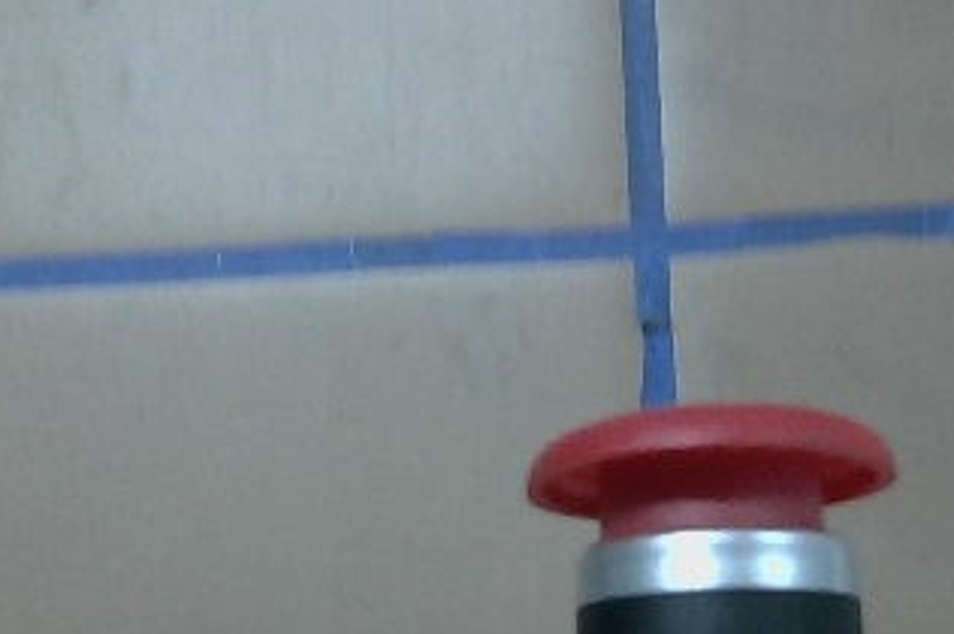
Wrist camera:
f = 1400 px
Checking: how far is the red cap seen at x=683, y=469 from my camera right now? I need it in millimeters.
It's about 144 mm away.
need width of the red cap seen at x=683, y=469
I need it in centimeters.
Around 1.2 cm, I'd say.
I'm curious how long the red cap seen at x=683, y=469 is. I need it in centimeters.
It comes to about 3.9 cm.
